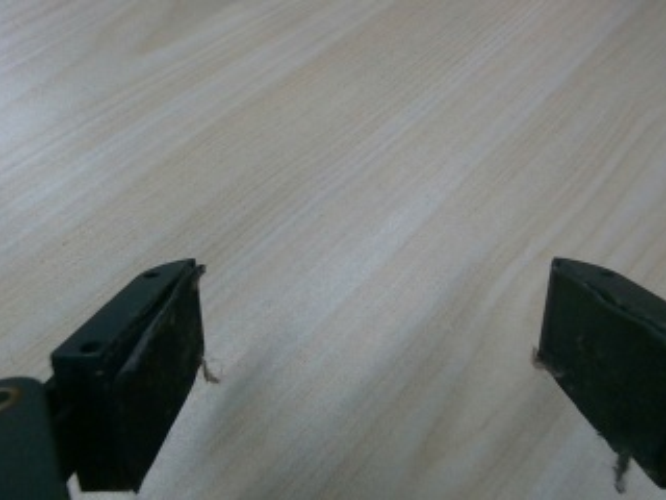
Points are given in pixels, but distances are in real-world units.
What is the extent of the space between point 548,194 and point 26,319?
0.164 meters

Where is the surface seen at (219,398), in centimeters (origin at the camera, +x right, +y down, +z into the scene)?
(-2.9, 3.8, 11.7)

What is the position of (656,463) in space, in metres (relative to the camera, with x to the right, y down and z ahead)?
(0.050, 0.033, 0.068)

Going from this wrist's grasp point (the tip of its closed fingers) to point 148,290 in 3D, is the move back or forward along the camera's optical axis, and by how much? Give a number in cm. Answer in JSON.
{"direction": "back", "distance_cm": 3.4}

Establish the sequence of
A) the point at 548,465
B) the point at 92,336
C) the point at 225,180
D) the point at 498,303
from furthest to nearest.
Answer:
the point at 225,180 → the point at 498,303 → the point at 548,465 → the point at 92,336

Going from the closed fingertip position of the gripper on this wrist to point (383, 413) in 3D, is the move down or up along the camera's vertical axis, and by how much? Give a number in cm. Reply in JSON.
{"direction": "down", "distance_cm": 3.4}

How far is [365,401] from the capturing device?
0.383 ft

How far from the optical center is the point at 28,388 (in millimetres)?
62

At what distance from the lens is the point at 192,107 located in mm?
168

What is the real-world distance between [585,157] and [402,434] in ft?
0.382

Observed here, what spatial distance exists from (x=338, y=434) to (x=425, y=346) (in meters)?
0.033

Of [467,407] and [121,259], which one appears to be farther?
[121,259]

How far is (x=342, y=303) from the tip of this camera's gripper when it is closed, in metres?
0.020

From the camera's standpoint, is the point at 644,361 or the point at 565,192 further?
the point at 565,192

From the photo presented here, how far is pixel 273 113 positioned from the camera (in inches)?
6.57

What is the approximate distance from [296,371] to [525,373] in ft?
0.202

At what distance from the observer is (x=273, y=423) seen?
0.374 feet

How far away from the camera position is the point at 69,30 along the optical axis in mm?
189

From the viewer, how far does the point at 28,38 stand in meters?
0.186

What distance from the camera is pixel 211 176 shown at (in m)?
0.152

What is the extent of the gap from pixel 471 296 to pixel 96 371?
101 mm

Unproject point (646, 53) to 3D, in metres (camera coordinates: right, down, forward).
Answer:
(0.132, -0.083, 0.187)

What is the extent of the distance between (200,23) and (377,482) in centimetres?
18.6

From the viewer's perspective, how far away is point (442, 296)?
13.2 centimetres

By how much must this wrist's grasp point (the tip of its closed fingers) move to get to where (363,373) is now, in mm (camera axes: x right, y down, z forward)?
(-3, 25, 7)

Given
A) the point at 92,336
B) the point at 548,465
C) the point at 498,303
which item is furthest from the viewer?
the point at 498,303

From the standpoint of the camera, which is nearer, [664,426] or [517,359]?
[664,426]
